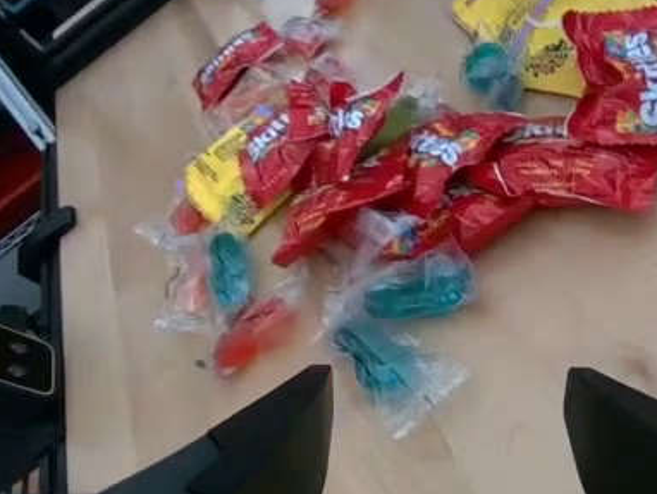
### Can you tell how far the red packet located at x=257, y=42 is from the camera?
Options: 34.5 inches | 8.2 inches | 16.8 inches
16.8 inches

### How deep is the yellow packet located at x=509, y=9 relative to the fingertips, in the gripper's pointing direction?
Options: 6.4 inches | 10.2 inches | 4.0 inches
10.2 inches

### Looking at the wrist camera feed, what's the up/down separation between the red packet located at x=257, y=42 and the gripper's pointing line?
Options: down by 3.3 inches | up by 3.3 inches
up by 3.3 inches

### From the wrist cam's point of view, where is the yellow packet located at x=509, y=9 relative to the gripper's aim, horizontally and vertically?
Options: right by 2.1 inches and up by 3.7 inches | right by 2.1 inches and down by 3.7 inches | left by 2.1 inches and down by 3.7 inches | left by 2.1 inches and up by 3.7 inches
right by 2.1 inches and up by 3.7 inches

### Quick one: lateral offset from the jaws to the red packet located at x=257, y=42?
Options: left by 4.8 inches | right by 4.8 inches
left by 4.8 inches

